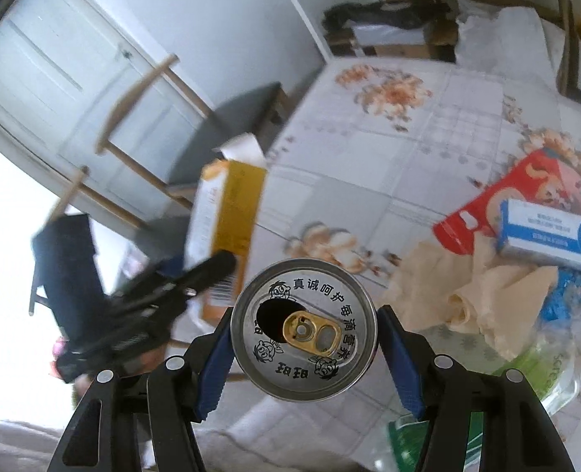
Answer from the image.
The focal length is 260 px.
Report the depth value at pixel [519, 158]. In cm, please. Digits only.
21
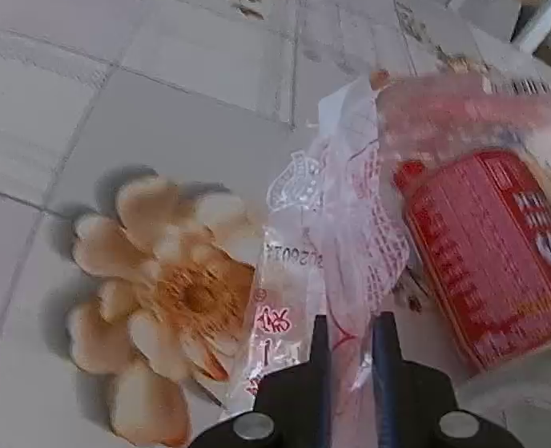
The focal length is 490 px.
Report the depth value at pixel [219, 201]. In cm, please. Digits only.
21
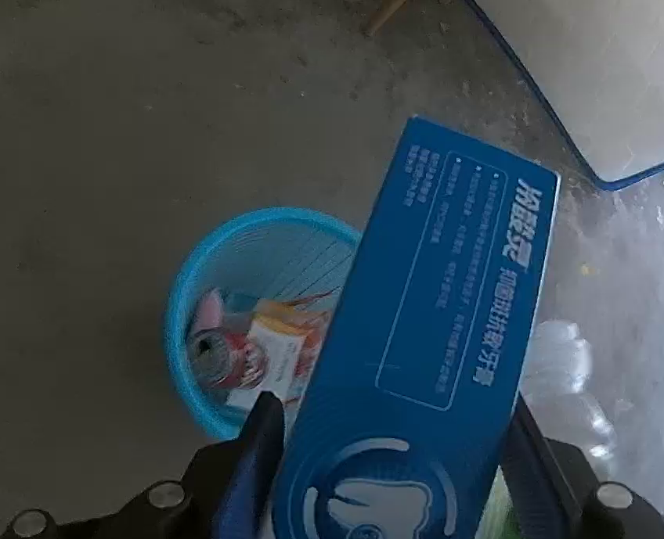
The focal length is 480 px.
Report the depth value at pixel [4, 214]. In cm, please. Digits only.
53
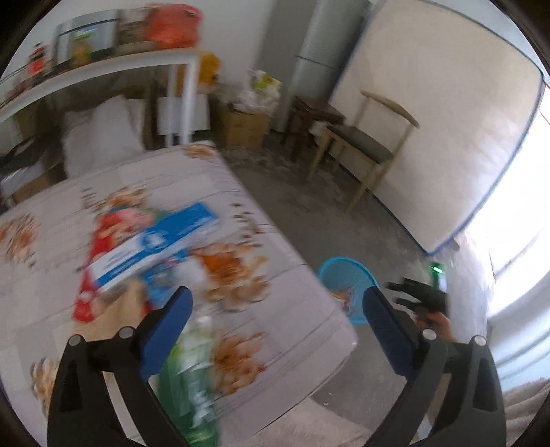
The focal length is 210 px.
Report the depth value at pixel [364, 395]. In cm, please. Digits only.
58
